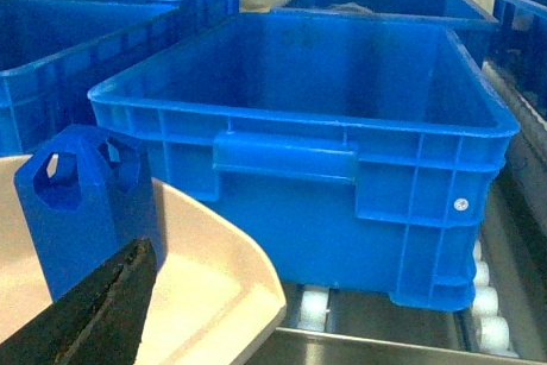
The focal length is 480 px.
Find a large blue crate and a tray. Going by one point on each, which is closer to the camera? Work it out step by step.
Large blue crate: pixel (346, 138), depth ~ 33.1 cm
Tray: pixel (217, 306), depth ~ 24.7 cm
Depths: 24.7 < 33.1
Closer to the camera: tray
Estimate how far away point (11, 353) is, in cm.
6.7
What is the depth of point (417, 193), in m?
0.345
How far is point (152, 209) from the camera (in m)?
0.250
